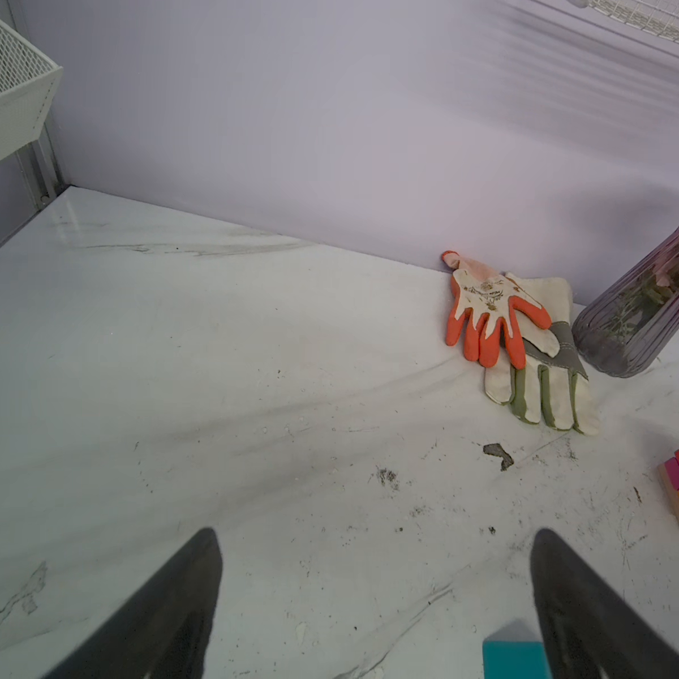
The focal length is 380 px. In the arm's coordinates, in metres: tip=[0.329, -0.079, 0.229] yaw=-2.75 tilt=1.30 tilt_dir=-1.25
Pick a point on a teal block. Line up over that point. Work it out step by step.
Teal block: pixel (512, 658)
Going straight down, the gripper lands: below the picture
Error right in the picture ≈ 0.148 m
Error up in the picture ≈ 0.018 m
Picture right, in the arm's axes = (cos(yaw), sin(yaw)) = (cos(-2.75), sin(-2.75)) = (-0.924, -0.382)
Picture up, in the arm's axes = (-sin(yaw), cos(yaw)) = (0.382, -0.924)
Move = error right × picture right + error up × picture up = 0.148 × (-0.924, -0.382) + 0.018 × (0.382, -0.924) = (-0.130, -0.073) m
New position = tip + move = (0.329, -0.079) + (-0.130, -0.073) = (0.199, -0.152) m
Distance to move = √((-0.130)² + (-0.073)²) = 0.149 m
Lined up before the move (within 0.02 m)? 0.149 ≥ 0.02, so no
